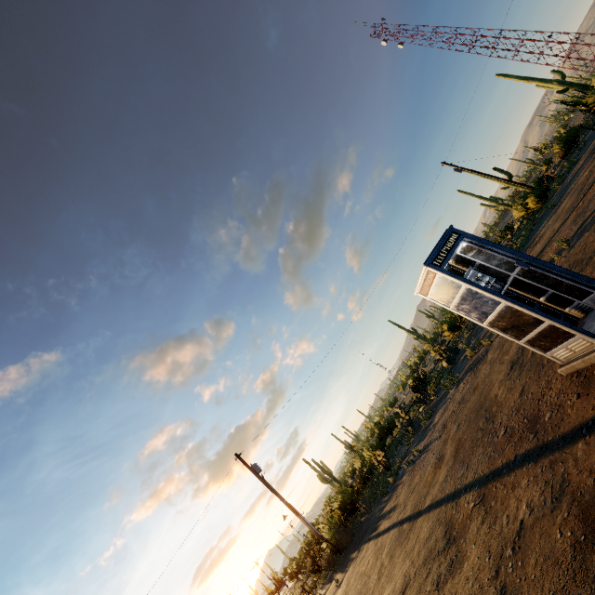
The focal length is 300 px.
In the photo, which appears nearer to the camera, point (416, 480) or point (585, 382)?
point (585, 382)

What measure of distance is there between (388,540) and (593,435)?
7995 mm

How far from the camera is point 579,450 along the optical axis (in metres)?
3.58

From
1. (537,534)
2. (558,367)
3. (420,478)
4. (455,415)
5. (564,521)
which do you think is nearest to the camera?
(564,521)

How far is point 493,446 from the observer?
5.96m

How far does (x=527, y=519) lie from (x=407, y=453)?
13095 mm

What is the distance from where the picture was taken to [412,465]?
12.4 metres

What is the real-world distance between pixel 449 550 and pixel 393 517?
19.2 ft

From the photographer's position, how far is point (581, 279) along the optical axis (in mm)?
4500

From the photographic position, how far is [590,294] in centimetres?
450

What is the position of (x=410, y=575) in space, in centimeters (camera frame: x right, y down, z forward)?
(231, 567, 608)

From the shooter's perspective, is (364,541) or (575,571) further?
(364,541)

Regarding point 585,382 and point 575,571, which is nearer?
point 575,571

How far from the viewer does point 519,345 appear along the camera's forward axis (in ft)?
27.0

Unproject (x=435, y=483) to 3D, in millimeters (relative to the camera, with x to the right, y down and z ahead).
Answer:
(3760, 5076, 8102)

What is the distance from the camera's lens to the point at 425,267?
16.6ft

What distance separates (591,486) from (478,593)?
81.4 inches

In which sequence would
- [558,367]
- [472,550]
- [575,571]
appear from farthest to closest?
[558,367] → [472,550] → [575,571]

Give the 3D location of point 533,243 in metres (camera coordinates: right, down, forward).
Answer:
(13.41, -3.09, 16.92)

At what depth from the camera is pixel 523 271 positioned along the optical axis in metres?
4.94

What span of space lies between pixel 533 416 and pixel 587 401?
135cm

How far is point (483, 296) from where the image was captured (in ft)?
15.7

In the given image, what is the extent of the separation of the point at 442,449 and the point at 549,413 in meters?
5.61
